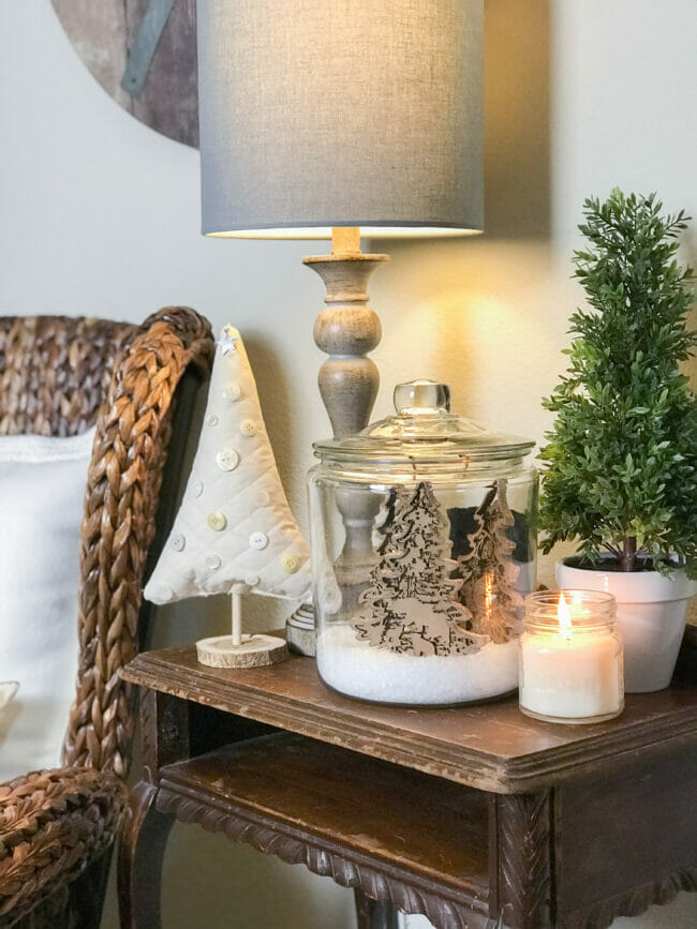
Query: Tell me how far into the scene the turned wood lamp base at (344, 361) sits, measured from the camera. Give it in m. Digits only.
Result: 1.647
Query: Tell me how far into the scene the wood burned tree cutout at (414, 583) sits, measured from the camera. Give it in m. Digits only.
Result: 1.426
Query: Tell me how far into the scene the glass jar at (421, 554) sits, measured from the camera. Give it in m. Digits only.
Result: 1.426
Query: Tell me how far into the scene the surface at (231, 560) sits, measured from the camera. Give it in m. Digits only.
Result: 1.608
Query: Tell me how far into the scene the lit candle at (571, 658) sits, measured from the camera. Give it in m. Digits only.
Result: 1.361
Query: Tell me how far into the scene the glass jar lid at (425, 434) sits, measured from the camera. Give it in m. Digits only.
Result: 1.471
